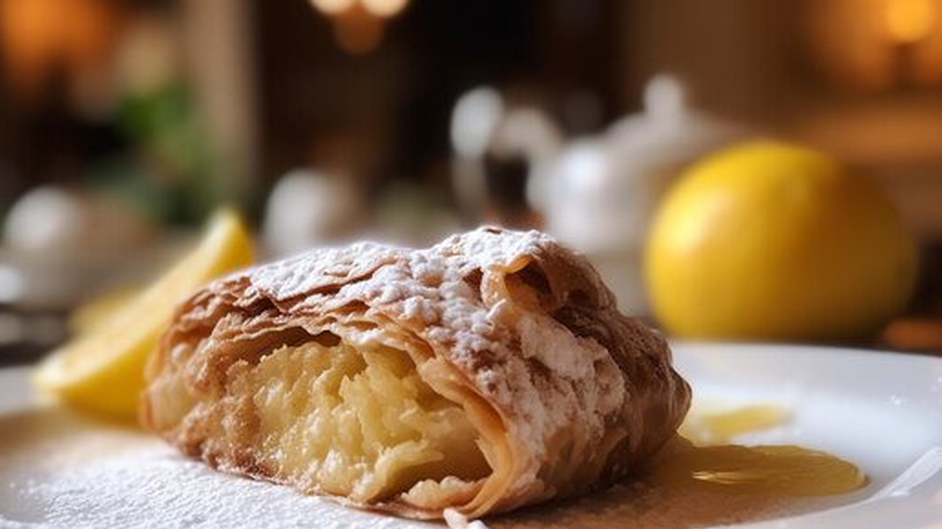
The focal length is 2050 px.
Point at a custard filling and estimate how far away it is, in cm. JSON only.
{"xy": [358, 424], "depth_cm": 41.2}
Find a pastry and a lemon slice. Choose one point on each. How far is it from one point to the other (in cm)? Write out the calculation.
Pastry: at (415, 376), depth ≈ 40.2 cm
Lemon slice: at (137, 329), depth ≈ 51.5 cm
Offset in the image plane ≈ 6.8 cm
Depth offset = 51.5 - 40.2 = 11.3 cm
Straight-line distance = sqrt(offset in the image plane^2 + depth offset^2) = sqrt(6.8^2 + 11.3^2) = 13.2 cm
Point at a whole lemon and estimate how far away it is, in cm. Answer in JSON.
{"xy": [776, 248], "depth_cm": 57.7}
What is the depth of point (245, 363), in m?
0.44
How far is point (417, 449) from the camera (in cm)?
39.7
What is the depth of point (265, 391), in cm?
43.8
